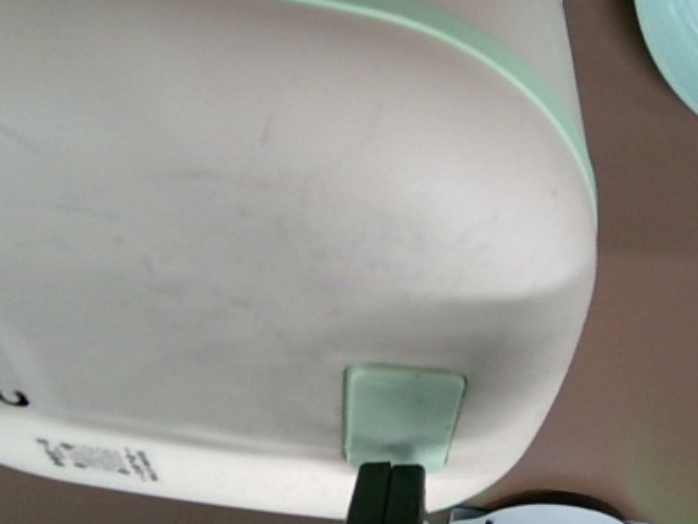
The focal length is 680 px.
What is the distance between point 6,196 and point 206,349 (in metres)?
0.046

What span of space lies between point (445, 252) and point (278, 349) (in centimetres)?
4.3

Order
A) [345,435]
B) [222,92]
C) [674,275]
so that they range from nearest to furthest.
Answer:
[222,92] < [345,435] < [674,275]

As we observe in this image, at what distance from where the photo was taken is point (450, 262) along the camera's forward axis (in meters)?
0.120

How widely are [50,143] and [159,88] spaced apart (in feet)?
0.067

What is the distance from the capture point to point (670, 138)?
11.59 inches

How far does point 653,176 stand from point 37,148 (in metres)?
0.278

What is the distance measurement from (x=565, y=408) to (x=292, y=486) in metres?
0.326

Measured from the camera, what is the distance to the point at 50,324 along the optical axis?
0.148 meters

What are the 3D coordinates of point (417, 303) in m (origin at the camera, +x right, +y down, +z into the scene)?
(0.013, 0.008, 0.127)

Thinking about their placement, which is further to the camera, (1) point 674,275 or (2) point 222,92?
(1) point 674,275

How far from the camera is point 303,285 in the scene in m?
0.127

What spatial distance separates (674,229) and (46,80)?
0.307 m

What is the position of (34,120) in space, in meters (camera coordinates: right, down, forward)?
(-0.050, -0.023, 0.116)

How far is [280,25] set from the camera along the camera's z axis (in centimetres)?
11.6

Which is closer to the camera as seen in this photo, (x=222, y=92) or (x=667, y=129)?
(x=222, y=92)

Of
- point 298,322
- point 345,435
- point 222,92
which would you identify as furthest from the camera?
point 345,435

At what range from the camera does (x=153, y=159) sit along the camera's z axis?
0.116 metres

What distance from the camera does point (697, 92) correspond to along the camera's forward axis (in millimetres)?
254

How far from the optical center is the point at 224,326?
13.8 cm

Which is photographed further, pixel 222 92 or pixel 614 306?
pixel 614 306

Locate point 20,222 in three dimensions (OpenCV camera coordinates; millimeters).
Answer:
(-58, -7, 128)

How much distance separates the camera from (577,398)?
0.452 metres
